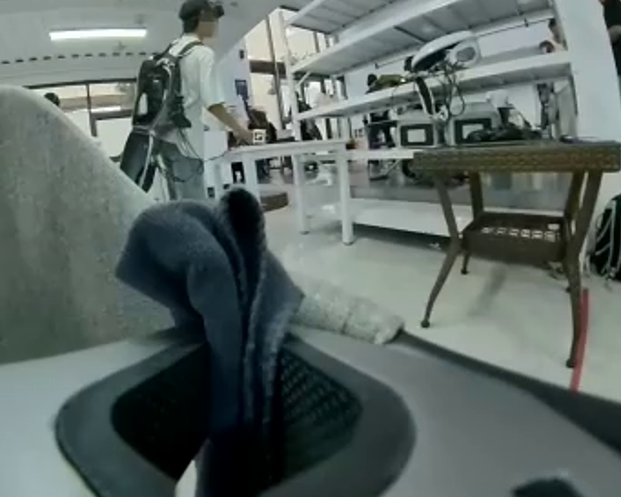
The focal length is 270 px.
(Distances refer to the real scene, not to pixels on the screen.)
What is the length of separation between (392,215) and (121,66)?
194.63 inches

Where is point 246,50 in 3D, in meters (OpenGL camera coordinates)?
(-1.250, 4.437, -5.030)

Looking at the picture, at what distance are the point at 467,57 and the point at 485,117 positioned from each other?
1.124ft

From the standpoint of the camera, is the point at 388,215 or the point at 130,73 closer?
the point at 388,215

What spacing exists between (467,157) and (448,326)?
0.656 metres

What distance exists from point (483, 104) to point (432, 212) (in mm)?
765

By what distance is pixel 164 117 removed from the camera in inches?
46.31

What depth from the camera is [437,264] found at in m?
1.618

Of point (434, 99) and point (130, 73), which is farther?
point (130, 73)

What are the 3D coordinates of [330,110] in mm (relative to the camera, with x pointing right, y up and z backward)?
(188, 1030, -1935)

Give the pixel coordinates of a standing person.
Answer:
(190, 106)

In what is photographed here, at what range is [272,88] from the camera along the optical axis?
5.808 metres

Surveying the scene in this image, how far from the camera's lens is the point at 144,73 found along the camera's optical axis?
1.088 m

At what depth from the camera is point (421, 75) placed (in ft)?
4.528

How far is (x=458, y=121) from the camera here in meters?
1.480

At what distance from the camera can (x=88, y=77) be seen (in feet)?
9.821

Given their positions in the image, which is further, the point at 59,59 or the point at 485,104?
the point at 59,59

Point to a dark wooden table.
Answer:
(525, 197)

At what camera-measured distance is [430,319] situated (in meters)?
1.155
